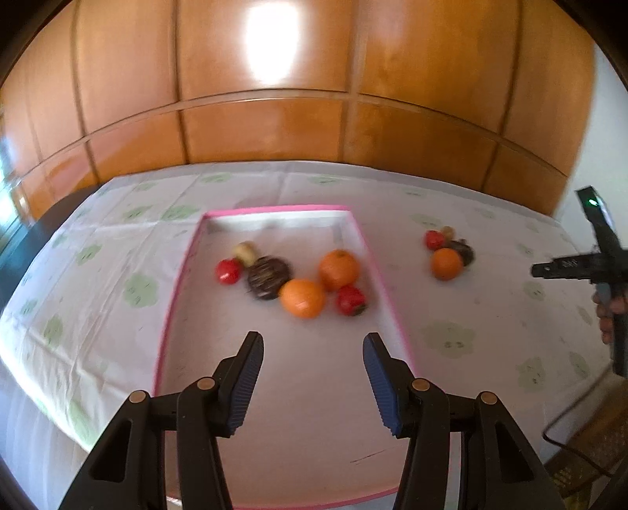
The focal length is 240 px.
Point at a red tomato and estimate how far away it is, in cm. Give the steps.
Pixel: (349, 300)
Edge pixels: (336, 300), (366, 300)
Span in pixels = 366 - 336 = 30 px
Actual span ≈ 2.6 cm
Depth = focal length * actual span / span in pixels = 240 * 2.6 / 30 = 20.8 cm
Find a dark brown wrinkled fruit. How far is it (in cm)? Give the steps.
Pixel: (269, 273)
Edge pixels: (253, 294), (281, 259)
Span in pixels = sqrt((281 - 253)^2 + (294 - 259)^2) = 45 px
Actual span ≈ 4.2 cm
Depth = focal length * actual span / span in pixels = 240 * 4.2 / 45 = 22.4 cm
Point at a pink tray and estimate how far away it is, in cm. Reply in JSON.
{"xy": [313, 443], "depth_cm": 13.9}
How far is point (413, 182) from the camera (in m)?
0.453
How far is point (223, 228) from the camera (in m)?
0.290
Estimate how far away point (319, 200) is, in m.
0.364
